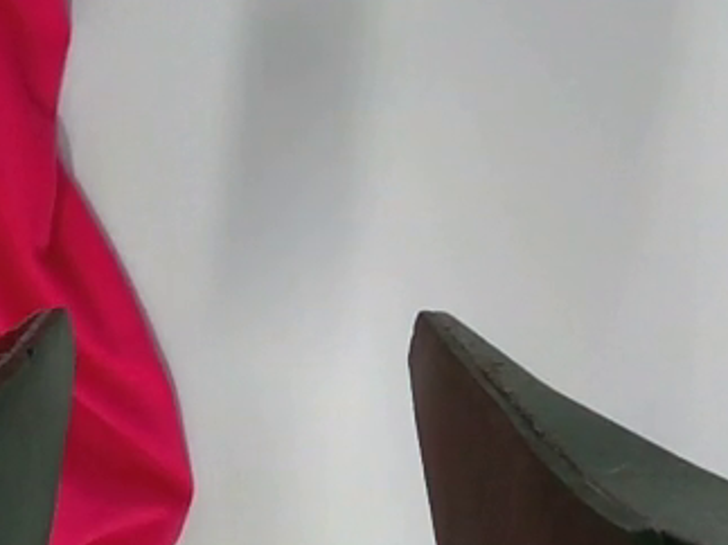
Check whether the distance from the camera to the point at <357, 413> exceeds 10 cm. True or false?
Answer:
true
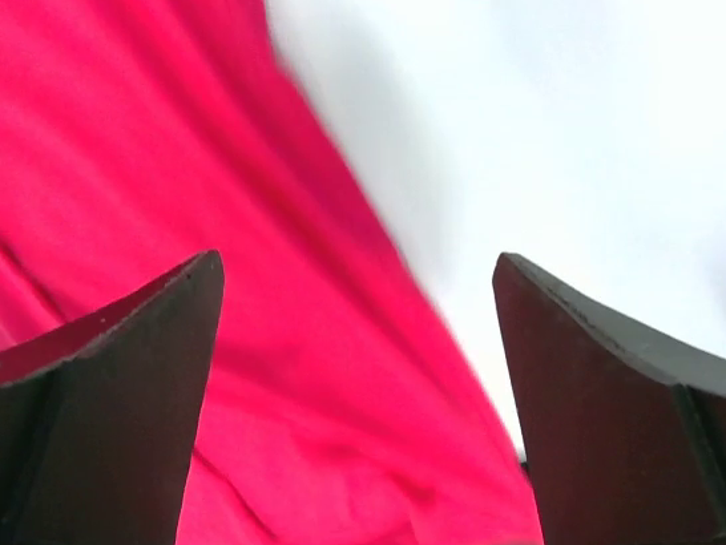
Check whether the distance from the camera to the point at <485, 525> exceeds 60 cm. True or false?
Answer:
false
